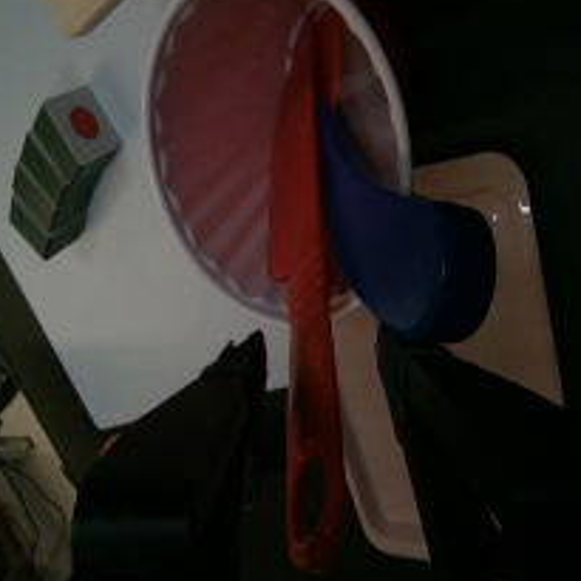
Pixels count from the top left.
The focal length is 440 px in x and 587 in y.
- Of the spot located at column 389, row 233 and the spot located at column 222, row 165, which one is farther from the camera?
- The spot located at column 222, row 165.
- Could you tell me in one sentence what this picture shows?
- A dim view past two dark gripper fingers shows a red knife and a blue object resting over a round white-rimmed container, with a pale pinkish tray and some green blocks nearby.
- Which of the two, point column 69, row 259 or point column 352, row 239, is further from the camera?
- Point column 69, row 259.
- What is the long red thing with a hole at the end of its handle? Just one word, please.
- Knife
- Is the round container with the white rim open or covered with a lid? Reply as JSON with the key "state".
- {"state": "open"}
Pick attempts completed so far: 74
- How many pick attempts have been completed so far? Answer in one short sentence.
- 74 pick attempts have been completed so far.
